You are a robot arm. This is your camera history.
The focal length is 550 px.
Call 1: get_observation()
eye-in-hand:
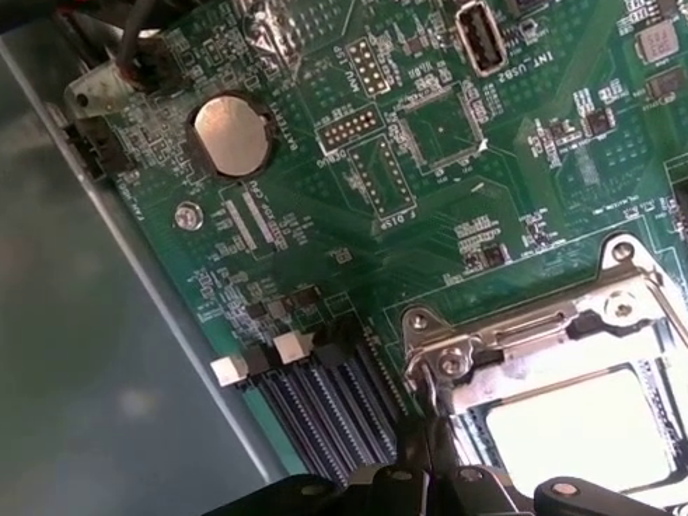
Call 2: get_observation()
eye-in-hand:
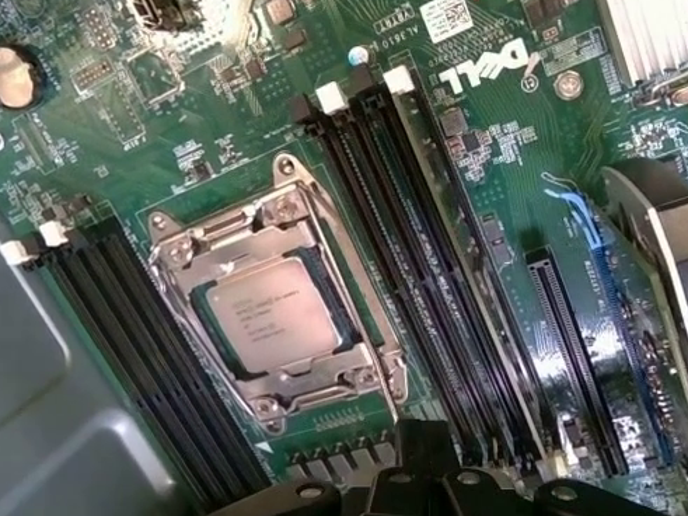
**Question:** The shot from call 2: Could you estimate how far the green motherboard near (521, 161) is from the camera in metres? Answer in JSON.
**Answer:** {"result_m": 0.172}

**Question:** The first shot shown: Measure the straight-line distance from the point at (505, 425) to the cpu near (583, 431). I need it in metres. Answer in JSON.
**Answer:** {"result_m": 0.021}

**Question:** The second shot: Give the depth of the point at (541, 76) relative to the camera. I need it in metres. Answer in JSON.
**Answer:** {"result_m": 0.162}

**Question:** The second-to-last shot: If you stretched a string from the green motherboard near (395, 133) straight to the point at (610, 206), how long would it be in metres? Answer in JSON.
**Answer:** {"result_m": 0.056}

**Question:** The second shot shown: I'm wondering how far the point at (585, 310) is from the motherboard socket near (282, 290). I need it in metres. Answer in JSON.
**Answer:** {"result_m": 0.106}

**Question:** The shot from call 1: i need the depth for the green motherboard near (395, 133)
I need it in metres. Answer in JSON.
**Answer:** {"result_m": 0.137}

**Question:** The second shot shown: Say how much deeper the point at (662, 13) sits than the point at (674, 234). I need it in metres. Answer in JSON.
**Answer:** {"result_m": 0.036}

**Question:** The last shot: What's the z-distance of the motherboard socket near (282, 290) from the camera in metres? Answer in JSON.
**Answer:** {"result_m": 0.199}

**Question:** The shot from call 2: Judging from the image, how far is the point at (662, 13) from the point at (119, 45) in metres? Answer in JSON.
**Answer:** {"result_m": 0.167}

